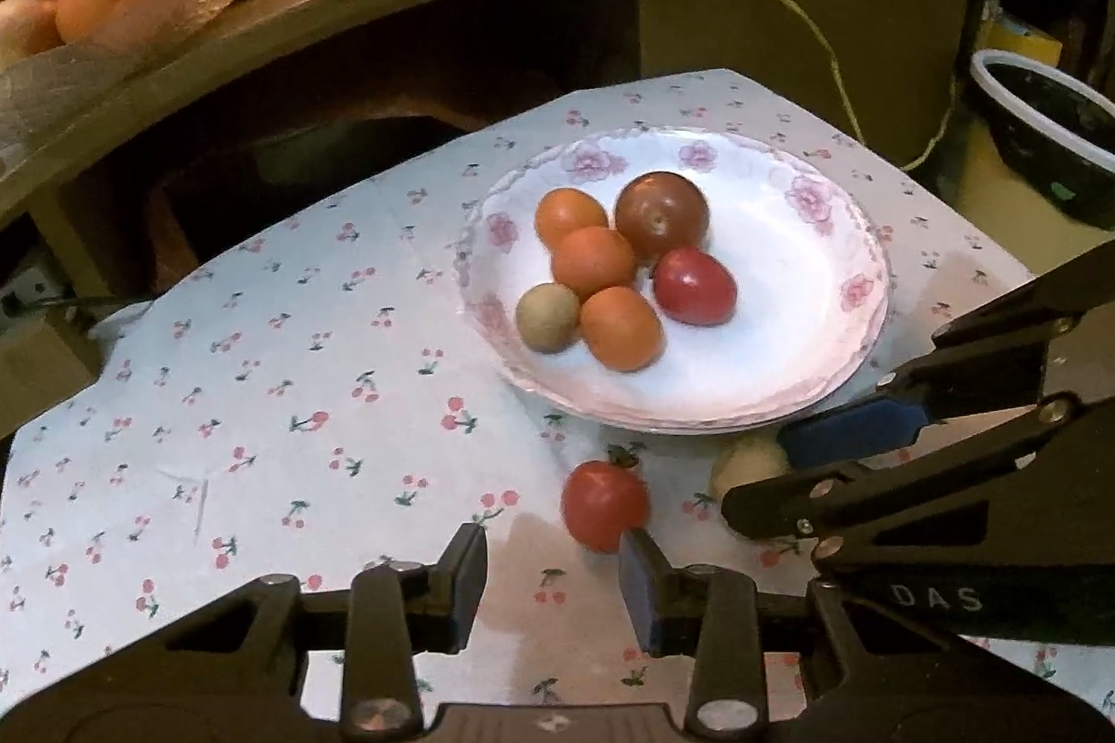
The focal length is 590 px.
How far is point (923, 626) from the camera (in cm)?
7.6
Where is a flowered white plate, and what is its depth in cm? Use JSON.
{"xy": [800, 327], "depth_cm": 22.8}
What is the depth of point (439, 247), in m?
0.294
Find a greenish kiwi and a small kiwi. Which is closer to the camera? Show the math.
Greenish kiwi: at (749, 466), depth ≈ 18.1 cm
Small kiwi: at (547, 317), depth ≈ 21.8 cm
Compare the depths: 18.1 < 21.8
Answer: greenish kiwi
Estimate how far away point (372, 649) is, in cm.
7.6
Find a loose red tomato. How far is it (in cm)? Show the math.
Pixel: (605, 503)
Opposite edges: (569, 532), (637, 473)
Span in the image = sqrt((637 - 569)^2 + (532 - 473)^2) = 90 px
Physical span ≈ 2.9 cm
Distance = focal length * physical span / span in the image = 590 * 2.9 / 90 = 19.0 cm
